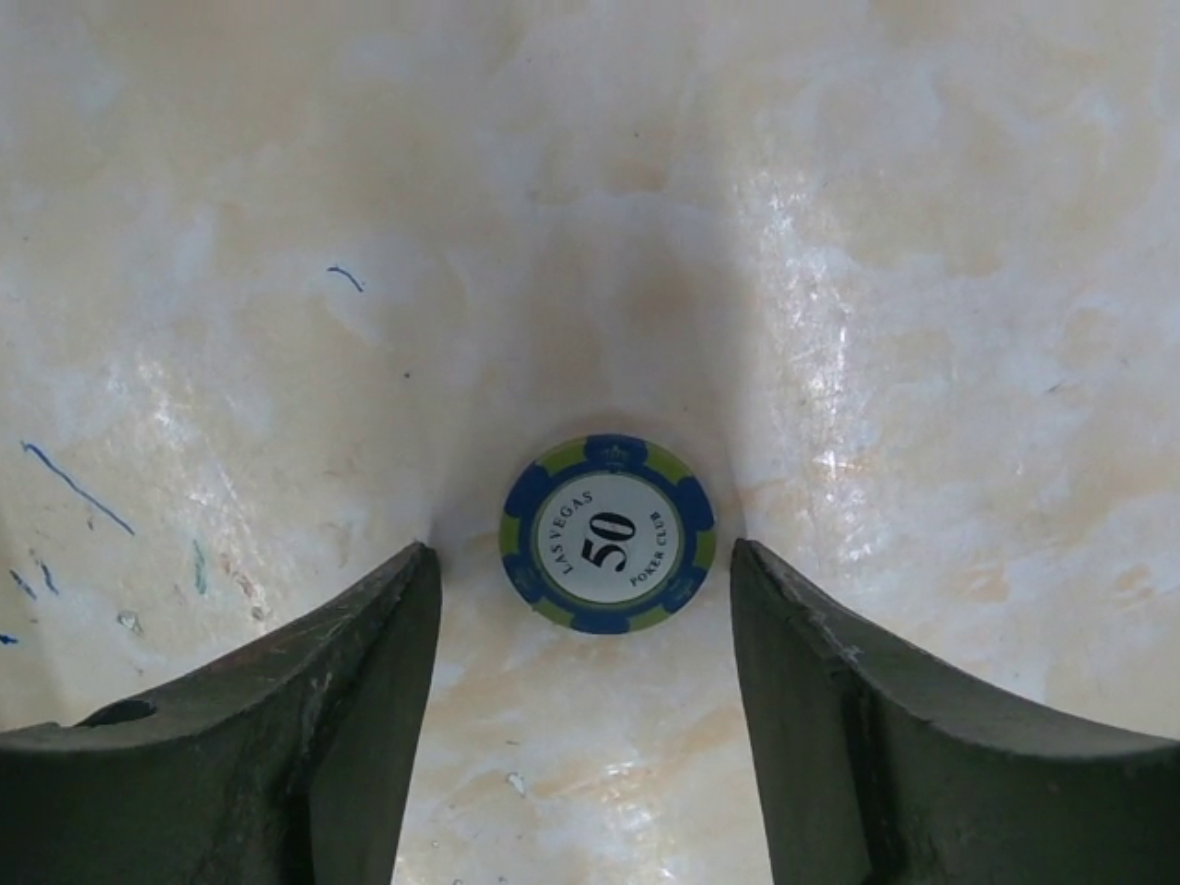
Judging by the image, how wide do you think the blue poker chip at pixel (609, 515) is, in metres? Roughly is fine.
Roughly 0.04 m.
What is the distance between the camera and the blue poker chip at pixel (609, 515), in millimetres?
Roughly 147 mm.
